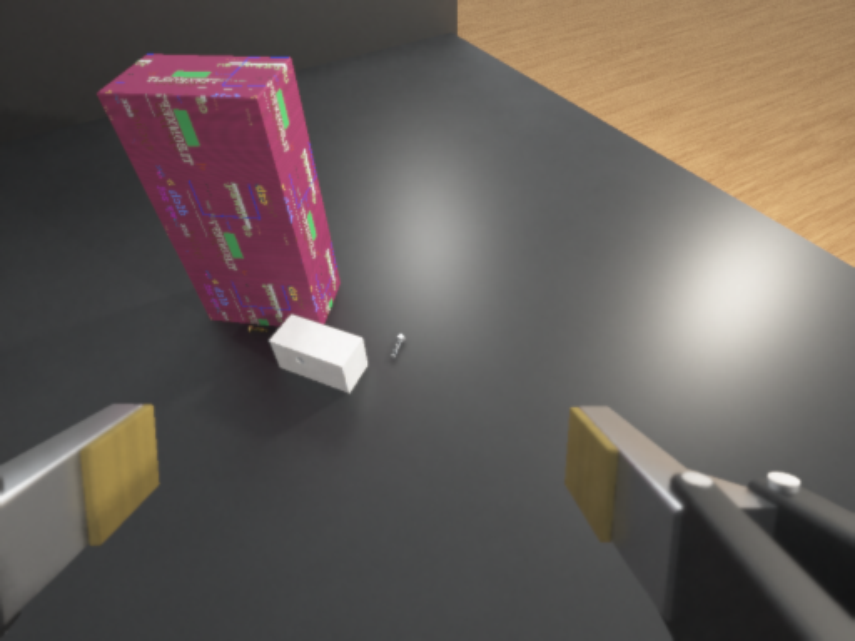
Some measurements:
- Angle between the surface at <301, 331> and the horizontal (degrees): 0
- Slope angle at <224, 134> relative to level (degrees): 90
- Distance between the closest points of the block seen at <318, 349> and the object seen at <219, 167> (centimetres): 1.4
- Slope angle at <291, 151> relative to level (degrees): 90
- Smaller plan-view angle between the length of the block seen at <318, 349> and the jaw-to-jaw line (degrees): 25
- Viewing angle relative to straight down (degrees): 43
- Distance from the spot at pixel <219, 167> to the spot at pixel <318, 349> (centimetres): 14.8
